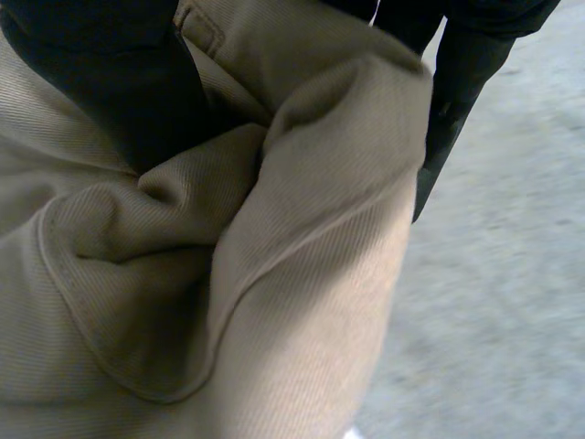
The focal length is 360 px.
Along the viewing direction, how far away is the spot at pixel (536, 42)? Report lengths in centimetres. Roughly 57.4 centimetres from the viewpoint.
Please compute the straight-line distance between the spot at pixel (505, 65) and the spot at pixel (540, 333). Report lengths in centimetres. Just about 41.9 centimetres.
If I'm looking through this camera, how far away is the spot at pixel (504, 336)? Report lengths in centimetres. I'd say 52.1 centimetres.
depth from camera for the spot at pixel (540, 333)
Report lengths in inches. About 20.1 inches from the camera.
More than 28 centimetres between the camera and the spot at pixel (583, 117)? yes
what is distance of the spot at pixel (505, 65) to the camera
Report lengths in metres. About 0.579 metres.
